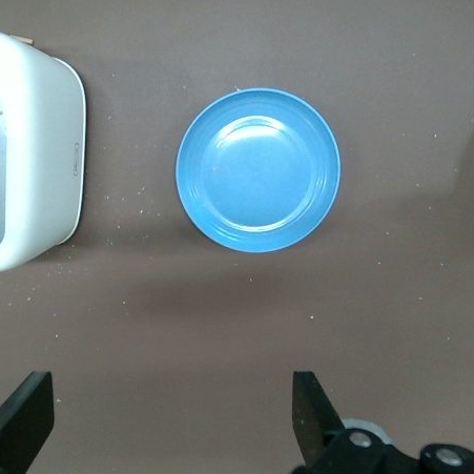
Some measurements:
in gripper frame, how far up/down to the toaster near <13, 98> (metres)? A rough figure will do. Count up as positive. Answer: 0.16
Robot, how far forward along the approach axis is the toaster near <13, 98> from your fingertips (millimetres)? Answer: 199
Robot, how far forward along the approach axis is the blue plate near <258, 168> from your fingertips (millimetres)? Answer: 357
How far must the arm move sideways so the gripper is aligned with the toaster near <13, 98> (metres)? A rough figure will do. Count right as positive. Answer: -0.15
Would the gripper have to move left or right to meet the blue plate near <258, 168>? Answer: right
